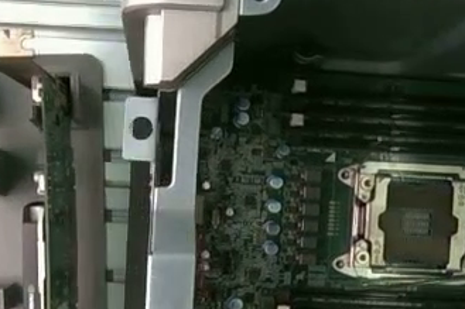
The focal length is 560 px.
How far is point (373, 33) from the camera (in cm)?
27.0
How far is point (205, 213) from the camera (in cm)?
35.0
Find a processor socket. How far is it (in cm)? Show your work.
Pixel: (417, 212)
Opposite edges: (412, 279), (418, 163)
Apparent span = sqrt((418 - 412)**2 + (279 - 163)**2) = 116 px
Actual span ~ 7.3 cm
Distance from the camera = focal length * actual span / apparent span = 560 * 7.3 / 116 = 35.2 cm
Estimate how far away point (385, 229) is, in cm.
35.0
